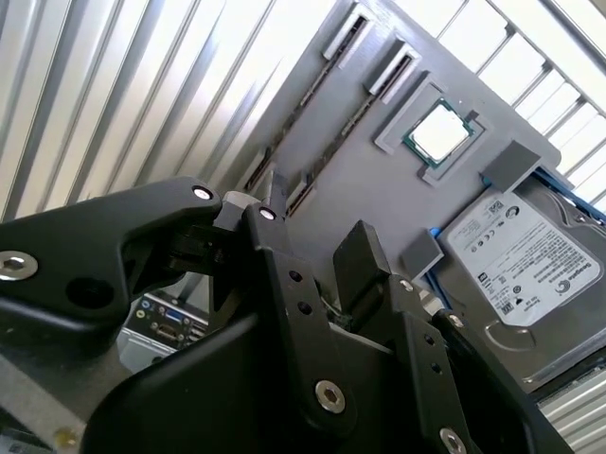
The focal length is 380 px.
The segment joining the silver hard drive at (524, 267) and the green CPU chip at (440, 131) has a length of 10.4 centimetres.
